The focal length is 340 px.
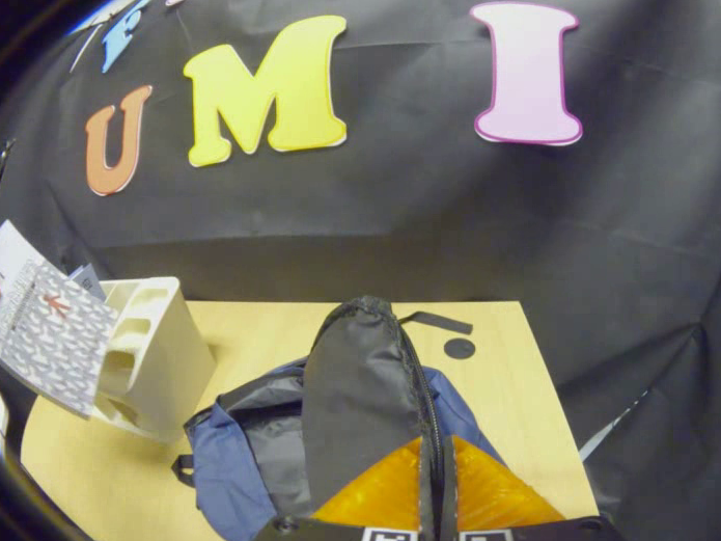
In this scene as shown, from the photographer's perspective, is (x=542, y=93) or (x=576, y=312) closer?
(x=542, y=93)

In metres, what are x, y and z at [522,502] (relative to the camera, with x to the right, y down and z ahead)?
(0.044, 0.076, 0.069)

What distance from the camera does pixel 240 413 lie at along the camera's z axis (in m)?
0.437

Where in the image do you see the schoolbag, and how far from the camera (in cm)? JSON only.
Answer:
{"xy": [358, 403], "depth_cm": 17.1}

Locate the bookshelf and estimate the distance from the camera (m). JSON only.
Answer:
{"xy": [149, 360], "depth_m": 0.416}

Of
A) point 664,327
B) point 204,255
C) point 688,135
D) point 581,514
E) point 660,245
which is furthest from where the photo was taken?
point 204,255

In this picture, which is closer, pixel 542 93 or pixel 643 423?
pixel 542 93

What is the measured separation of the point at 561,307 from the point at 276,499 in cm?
64.9

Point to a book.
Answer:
(50,330)

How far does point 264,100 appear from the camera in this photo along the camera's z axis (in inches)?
21.98

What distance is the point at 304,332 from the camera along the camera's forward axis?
0.682m

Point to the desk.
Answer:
(109,496)

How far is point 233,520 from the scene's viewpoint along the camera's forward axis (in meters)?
0.294

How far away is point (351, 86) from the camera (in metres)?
0.510

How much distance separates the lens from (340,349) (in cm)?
20.4

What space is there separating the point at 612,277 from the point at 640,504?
741 mm

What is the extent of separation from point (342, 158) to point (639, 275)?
61.1 centimetres

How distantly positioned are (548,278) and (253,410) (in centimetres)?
58.9

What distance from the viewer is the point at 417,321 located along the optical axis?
0.664 m

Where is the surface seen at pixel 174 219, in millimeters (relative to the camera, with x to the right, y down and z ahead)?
(-453, -154, 732)

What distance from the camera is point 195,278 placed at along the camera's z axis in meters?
0.806
